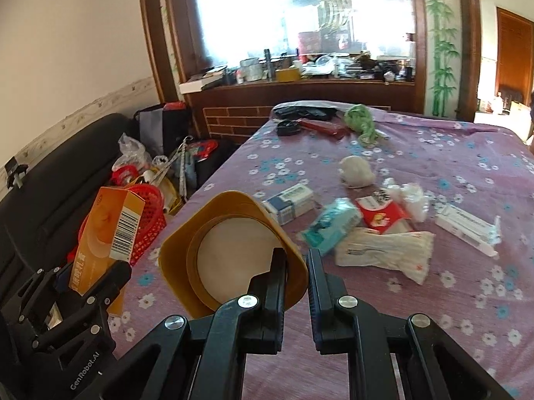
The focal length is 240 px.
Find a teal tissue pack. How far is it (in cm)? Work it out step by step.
Position in the image: (328, 226)
Endpoints: (309, 246), (353, 204)
Apparent size = sqrt((353 - 309)**2 + (246 - 204)**2) = 61 px
Actual size ~ 7.8 cm
Distance = focal length * actual size / apparent size = 240 * 7.8 / 61 = 30.7 cm
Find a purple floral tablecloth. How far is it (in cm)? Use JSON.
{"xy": [490, 166], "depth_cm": 42.6}
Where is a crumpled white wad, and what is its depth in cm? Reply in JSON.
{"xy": [357, 172], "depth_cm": 40.3}
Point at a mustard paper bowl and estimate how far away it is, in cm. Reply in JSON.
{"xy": [227, 251], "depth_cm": 12.5}
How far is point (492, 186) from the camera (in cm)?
37.6
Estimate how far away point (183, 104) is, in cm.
122.3
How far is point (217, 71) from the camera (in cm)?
112.7
